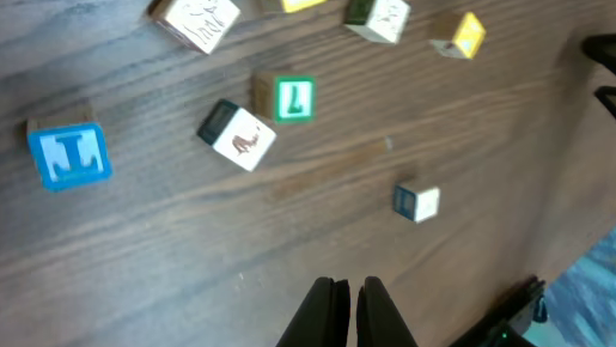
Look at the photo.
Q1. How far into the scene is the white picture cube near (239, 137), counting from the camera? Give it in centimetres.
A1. 24.3 cm.

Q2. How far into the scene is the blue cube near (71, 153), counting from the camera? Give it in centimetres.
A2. 19.6 cm.

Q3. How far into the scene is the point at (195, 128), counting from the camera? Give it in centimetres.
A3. 25.6 cm.

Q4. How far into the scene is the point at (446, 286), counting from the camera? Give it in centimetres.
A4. 49.8 cm.

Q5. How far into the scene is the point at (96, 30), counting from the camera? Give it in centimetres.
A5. 21.1 cm.

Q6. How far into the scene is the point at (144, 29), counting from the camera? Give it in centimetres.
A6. 22.2 cm.

